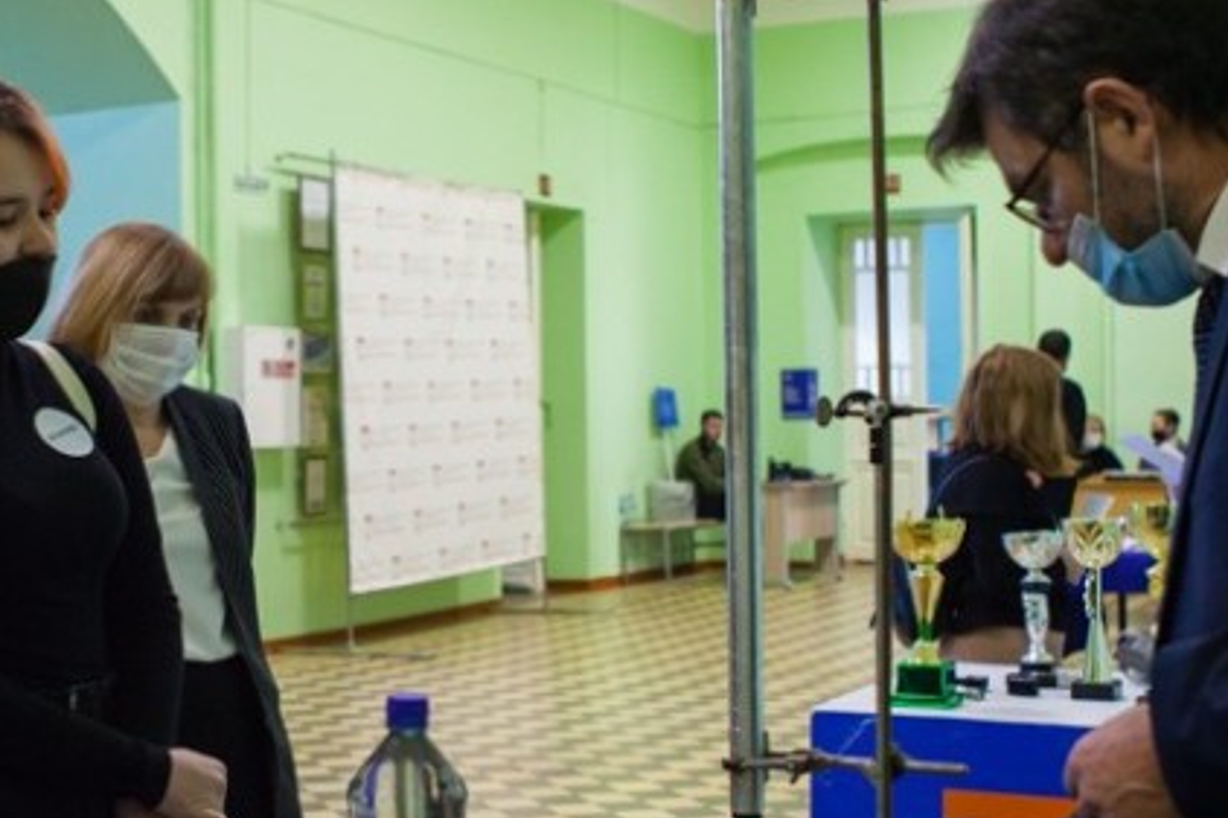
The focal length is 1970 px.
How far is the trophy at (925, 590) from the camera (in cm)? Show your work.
Endpoints: (930, 517), (914, 699)
Physical span ≈ 33.5 cm
Span in the image = √((930 - 914)² + (699 - 517)²) = 183 px
Depth = focal length × physical span / span in the image = 1970 × 33.5 / 183 = 360.6 cm
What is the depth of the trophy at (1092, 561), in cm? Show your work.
Endpoints: (1091, 518), (1095, 699)
Physical span ≈ 34.4 cm
Span in the image = √((1095 - 1091)² + (699 - 518)²) = 181 px
Depth = focal length × physical span / span in the image = 1970 × 34.4 / 181 = 374.4 cm
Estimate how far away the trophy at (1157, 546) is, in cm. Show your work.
Endpoints: (1156, 502), (1150, 617)
Physical span ≈ 22.8 cm
Span in the image = √((1156 - 1150)² + (617 - 502)²) = 115 px
Depth = focal length × physical span / span in the image = 1970 × 22.8 / 115 = 390.6 cm
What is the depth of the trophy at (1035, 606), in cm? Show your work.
Endpoints: (1032, 529), (1043, 689)
Physical span ≈ 30.4 cm
Span in the image = √((1043 - 1032)² + (689 - 529)²) = 160 px
Depth = focal length × physical span / span in the image = 1970 × 30.4 / 160 = 374.3 cm
